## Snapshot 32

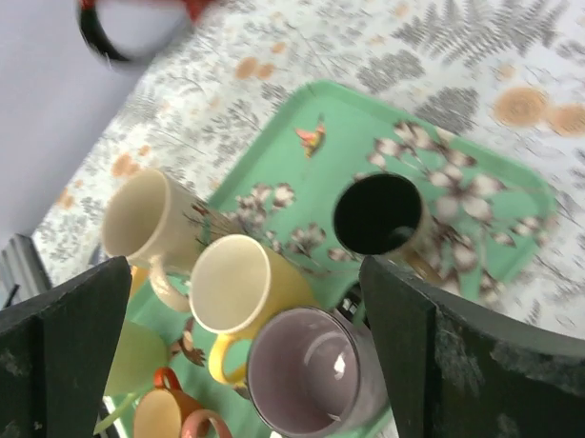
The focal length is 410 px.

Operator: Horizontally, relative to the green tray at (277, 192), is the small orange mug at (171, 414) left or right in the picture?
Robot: Left.
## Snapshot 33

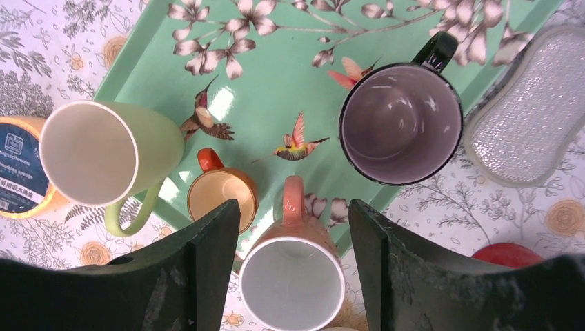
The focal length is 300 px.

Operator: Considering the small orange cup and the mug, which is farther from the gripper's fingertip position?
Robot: The mug.
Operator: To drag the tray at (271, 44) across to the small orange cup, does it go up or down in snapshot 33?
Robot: Down.
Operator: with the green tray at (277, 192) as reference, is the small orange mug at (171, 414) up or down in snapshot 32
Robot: Down.
